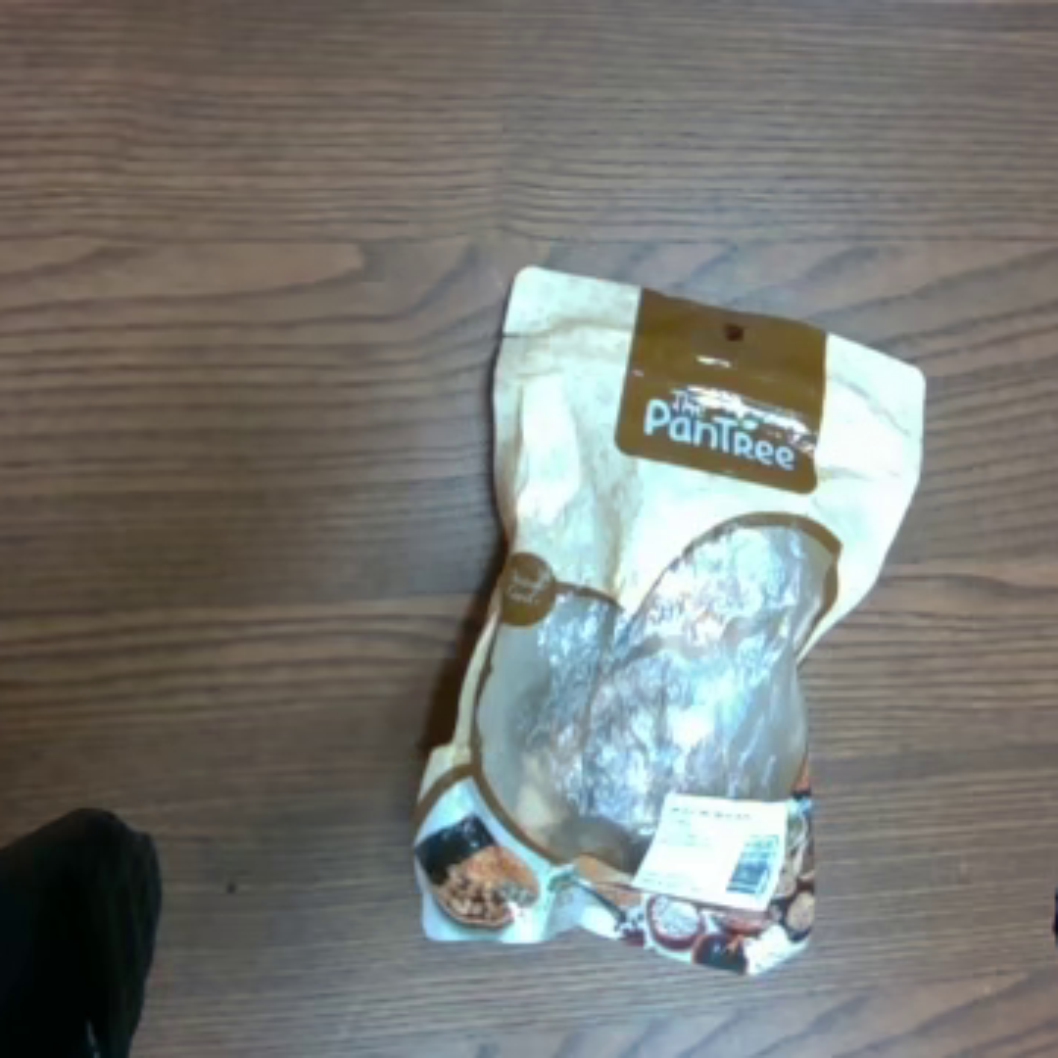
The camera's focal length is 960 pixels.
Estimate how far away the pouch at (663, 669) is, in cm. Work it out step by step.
Real size ~ 21.4 cm
Edge pixels: (617, 937), (725, 309)
Size in pixels = sqrt((725 - 617)**2 + (937 - 309)**2) = 637 px
Distance = focal length * real size / size in pixels = 960 * 21.4 / 637 = 32.3 cm
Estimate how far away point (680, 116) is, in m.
0.34
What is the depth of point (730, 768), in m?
0.31
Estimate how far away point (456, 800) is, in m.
0.30
